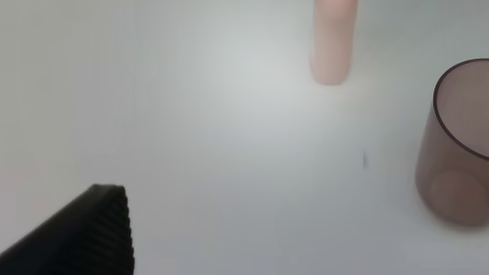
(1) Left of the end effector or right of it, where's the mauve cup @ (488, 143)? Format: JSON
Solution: {"estimate": "right"}
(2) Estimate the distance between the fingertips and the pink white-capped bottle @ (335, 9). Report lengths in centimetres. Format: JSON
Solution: {"estimate_cm": 29.2}
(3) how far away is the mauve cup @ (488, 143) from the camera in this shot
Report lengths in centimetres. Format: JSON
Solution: {"estimate_cm": 40.1}
